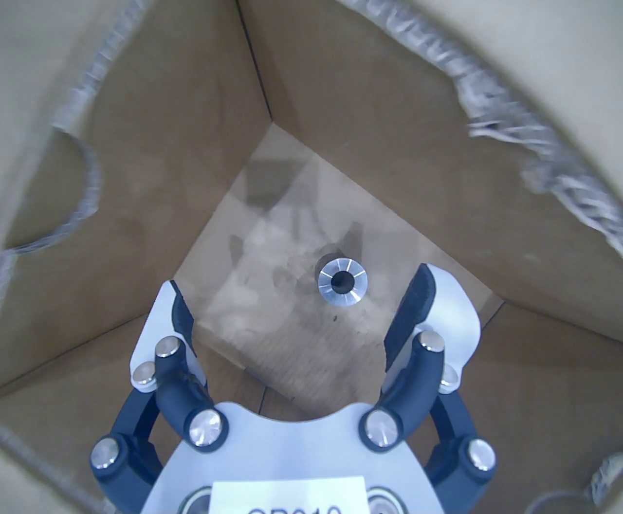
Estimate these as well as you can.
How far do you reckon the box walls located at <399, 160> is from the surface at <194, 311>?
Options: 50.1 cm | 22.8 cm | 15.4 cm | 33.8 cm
22.8 cm
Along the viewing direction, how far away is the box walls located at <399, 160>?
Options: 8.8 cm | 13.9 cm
13.9 cm
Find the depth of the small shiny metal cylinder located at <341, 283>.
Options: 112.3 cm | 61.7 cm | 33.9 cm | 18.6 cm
18.6 cm
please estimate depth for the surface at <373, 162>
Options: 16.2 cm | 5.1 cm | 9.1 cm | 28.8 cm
16.2 cm
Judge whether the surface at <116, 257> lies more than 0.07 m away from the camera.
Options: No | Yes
Yes
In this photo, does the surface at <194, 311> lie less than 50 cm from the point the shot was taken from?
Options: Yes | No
Yes
